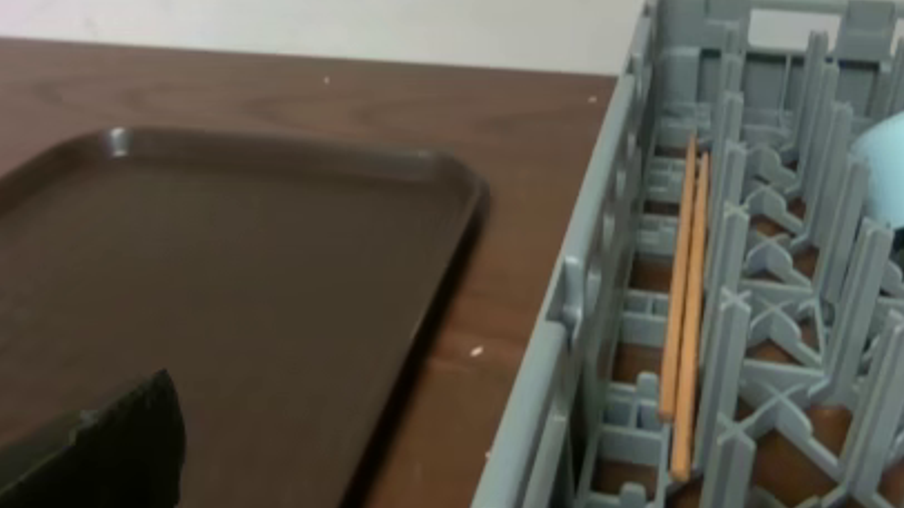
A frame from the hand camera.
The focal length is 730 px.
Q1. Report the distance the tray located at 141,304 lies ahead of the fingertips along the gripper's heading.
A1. Roughly 22.9cm ahead of the tips.

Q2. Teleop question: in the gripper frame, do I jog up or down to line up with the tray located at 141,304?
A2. It's down in the gripper's frame.

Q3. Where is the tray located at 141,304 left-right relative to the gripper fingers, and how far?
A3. From here, 21.1cm to the left.

